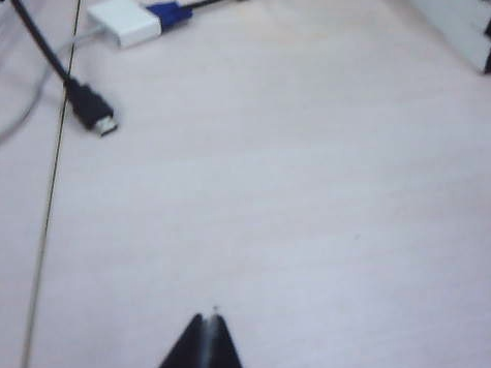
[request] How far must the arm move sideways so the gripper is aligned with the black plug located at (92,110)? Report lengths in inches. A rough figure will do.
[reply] left: 4 inches
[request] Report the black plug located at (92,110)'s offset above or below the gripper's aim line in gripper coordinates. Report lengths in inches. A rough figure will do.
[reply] down: 2 inches
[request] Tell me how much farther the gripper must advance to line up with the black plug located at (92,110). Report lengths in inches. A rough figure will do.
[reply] roughly 9 inches
